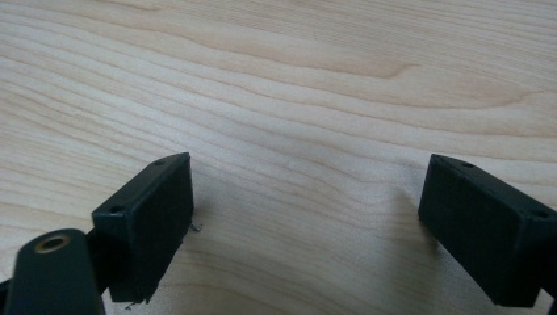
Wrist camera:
### Estimate the camera's range to the spot at <376, 16>.
5.9 inches

### What distance separates the spot at <456, 173> from the camera?
2.9 inches

### Taking the spot at <139, 286> as the closer one, how much farther is the spot at <523, 99>?
2.5 inches

### how much further back is the spot at <107, 49> compared to the spot at <499, 278>
3.1 inches

### Give the depth of the spot at <145, 96> relative to the camera.
5.0 inches

### Can you estimate how far the spot at <139, 286> is from the spot at <456, 173>?
3.2 inches

